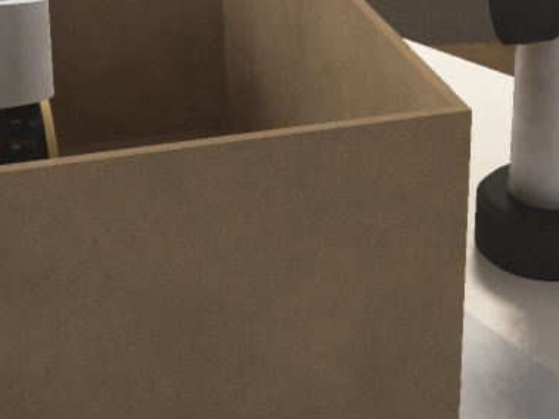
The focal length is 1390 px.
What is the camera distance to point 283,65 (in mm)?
708

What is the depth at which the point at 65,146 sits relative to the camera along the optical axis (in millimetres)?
850

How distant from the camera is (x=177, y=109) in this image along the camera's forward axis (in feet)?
2.815

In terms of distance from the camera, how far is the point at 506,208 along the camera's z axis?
0.698 meters

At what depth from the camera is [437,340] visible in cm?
51.4

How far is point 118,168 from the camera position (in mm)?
449
